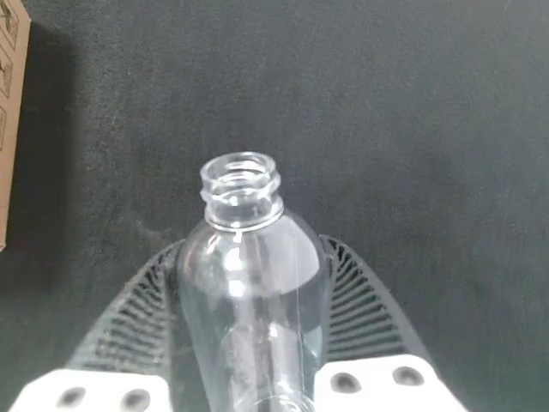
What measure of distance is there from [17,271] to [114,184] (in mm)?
66

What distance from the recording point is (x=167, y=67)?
0.825 ft

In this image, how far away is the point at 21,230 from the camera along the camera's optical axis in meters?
0.211

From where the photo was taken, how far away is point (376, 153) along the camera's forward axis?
250mm

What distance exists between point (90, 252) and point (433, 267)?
19.5 cm

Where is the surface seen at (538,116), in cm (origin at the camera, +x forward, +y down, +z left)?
(27.2, -6.0, -18.7)

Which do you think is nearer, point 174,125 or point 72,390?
point 72,390

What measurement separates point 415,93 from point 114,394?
255 millimetres

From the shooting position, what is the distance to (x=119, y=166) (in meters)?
0.228

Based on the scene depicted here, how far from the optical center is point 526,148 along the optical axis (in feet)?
0.862

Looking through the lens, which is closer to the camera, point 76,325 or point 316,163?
point 76,325

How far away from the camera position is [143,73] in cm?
24.8

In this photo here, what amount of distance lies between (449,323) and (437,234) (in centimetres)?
5.1

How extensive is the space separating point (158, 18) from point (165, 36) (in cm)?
1.5

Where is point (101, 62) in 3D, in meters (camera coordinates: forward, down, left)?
(0.247, -0.088, 0.107)

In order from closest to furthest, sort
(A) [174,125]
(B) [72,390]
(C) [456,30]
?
1. (B) [72,390]
2. (A) [174,125]
3. (C) [456,30]

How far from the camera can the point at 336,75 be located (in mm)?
264

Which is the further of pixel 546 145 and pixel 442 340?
pixel 546 145

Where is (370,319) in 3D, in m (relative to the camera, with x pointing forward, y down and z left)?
(0.096, 0.029, -0.025)

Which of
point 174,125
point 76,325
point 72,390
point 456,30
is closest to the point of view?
point 72,390

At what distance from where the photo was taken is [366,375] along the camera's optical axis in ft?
0.267

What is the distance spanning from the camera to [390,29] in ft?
0.919

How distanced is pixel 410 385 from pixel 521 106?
263mm
